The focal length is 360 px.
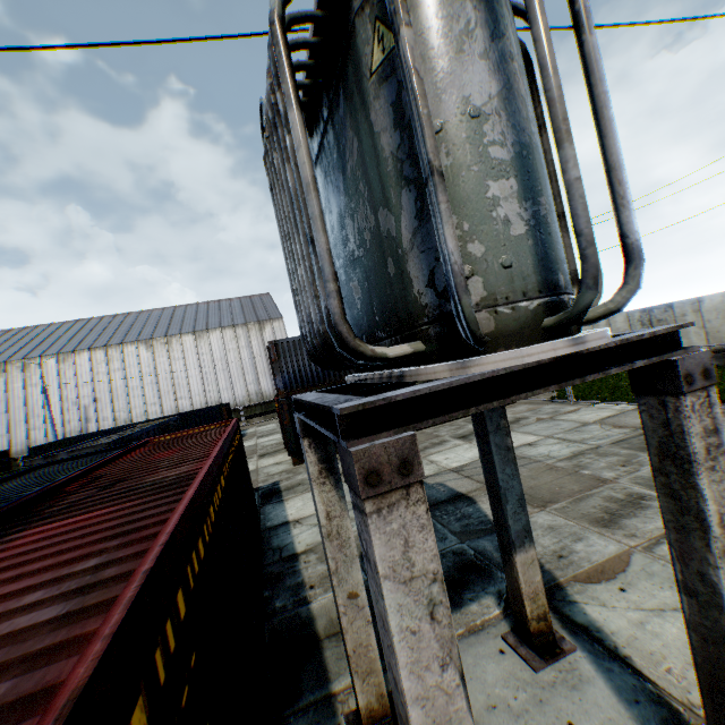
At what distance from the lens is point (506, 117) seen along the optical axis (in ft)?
7.00

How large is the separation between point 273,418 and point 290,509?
28.4m

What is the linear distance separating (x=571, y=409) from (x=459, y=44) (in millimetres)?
16601

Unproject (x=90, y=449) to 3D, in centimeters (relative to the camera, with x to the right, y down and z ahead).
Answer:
(-968, 308, 1288)

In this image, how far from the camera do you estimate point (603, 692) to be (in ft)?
12.3

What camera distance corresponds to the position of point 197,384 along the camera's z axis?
39500 mm

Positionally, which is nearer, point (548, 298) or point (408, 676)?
point (408, 676)

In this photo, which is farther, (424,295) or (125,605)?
(424,295)

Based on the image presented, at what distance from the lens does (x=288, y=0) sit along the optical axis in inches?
90.8

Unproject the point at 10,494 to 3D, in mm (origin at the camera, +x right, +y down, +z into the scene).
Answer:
(-6121, 2297, 6309)

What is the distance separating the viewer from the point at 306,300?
9.96 ft

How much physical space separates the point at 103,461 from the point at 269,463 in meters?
10.9

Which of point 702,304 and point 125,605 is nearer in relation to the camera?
point 125,605

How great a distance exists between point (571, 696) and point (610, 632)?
3.55 ft

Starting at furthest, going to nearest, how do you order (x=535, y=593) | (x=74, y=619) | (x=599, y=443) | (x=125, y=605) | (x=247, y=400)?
1. (x=247, y=400)
2. (x=599, y=443)
3. (x=535, y=593)
4. (x=74, y=619)
5. (x=125, y=605)

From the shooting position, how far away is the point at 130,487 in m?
4.81

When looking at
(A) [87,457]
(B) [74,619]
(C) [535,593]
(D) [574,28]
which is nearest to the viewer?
(B) [74,619]

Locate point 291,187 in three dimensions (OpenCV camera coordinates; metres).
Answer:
(-0.52, -1.28, 2.66)

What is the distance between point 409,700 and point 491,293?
206cm

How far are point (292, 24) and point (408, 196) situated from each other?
1536 mm

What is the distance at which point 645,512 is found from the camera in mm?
6816

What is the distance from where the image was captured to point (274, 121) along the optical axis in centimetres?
284

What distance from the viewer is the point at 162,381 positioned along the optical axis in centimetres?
3878
